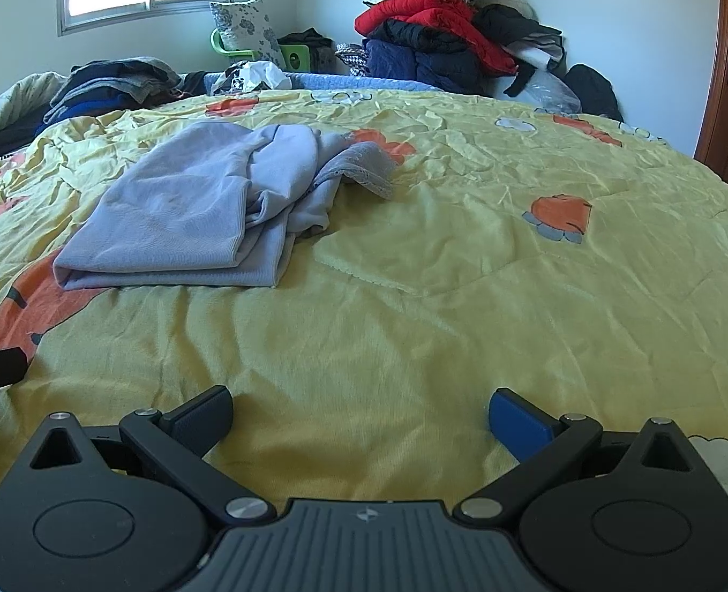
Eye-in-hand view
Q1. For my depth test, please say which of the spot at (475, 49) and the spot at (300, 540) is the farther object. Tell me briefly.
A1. The spot at (475, 49), by depth.

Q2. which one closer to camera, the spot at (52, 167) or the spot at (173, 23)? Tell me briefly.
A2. Should be the spot at (52, 167).

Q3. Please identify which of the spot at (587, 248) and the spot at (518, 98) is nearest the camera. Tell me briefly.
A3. The spot at (587, 248).

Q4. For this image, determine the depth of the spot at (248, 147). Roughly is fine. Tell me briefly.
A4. 12in, roughly.

